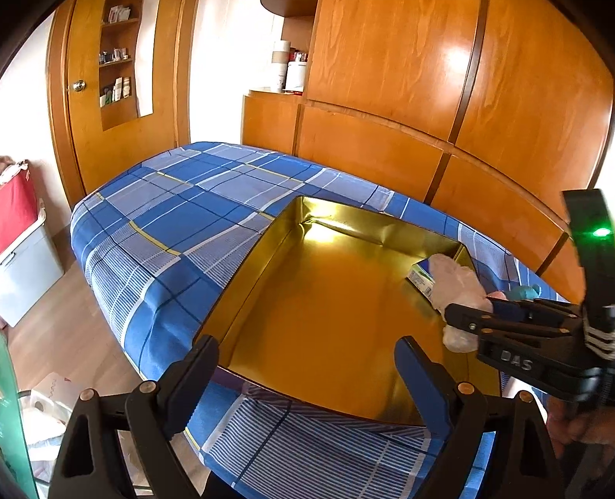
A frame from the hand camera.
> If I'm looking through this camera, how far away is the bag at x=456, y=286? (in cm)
17.2 cm from the camera.
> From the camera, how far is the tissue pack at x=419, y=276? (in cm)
27.9 cm or so.
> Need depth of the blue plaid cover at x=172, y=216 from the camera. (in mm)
Maybe 352 mm.
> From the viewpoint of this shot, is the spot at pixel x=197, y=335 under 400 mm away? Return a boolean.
true
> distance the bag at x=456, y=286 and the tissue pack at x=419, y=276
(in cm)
About 10.8 cm apart.
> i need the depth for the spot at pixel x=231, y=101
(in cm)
The spot at pixel x=231, y=101 sits about 122.4 cm away.
